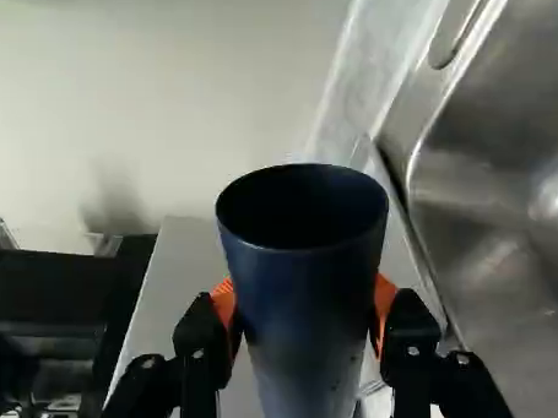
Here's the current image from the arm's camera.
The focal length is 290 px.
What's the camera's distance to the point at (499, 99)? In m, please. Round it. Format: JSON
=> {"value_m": 0.30}
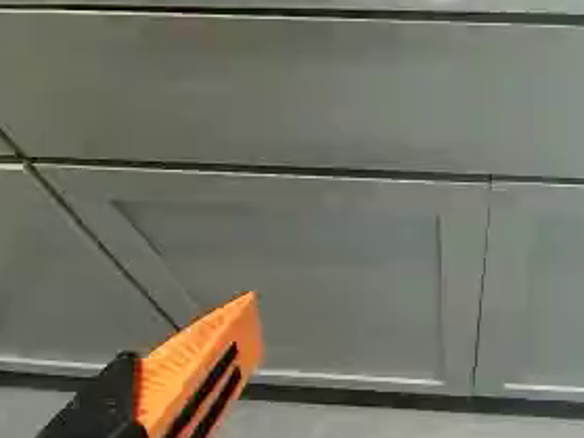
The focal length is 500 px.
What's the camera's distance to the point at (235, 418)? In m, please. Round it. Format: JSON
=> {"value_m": 1.01}
